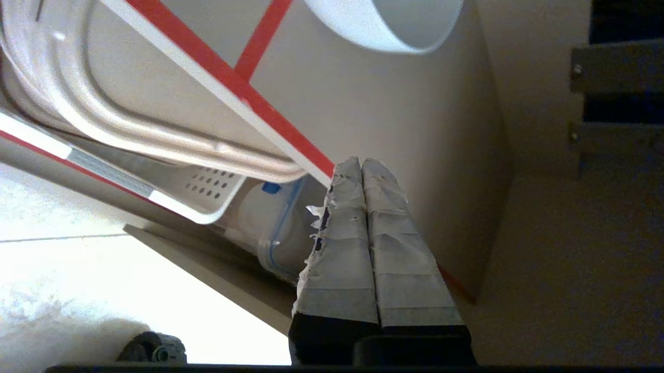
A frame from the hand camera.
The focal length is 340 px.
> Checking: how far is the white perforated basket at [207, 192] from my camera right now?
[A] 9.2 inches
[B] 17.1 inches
B
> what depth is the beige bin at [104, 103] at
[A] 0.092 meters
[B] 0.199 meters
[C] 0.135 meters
B
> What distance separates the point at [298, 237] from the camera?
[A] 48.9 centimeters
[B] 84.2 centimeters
A
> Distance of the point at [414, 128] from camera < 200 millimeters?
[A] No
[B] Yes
A
